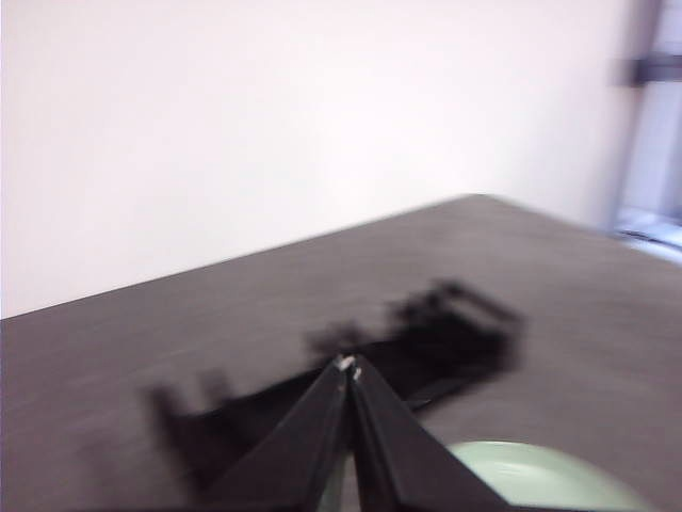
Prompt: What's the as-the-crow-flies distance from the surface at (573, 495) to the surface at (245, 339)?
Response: 0.393 meters

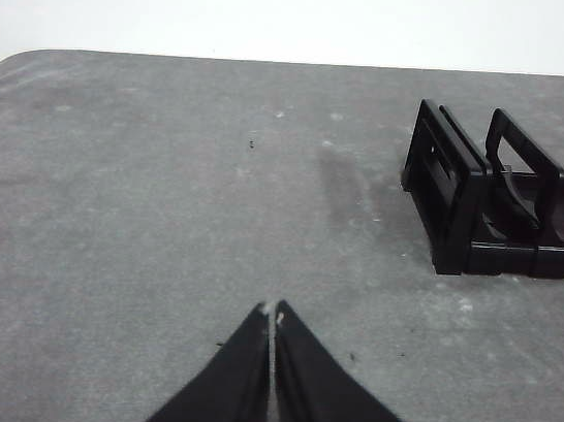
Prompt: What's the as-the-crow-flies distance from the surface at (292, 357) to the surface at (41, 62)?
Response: 0.673 meters

